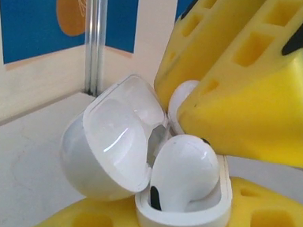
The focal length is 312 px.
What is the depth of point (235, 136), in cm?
7.8
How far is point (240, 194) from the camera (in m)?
0.075
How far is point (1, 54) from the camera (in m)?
0.646
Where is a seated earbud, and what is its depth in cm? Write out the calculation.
Position in the image: (185, 168)
Opposite edges: (156, 189), (212, 151)
Apparent size = √((212 - 156)² + (189 - 151)²) = 68 px
Real size ≈ 1.4 cm
Distance from the camera = focal length · real size / apparent size = 312 · 1.4 / 68 = 6.4 cm
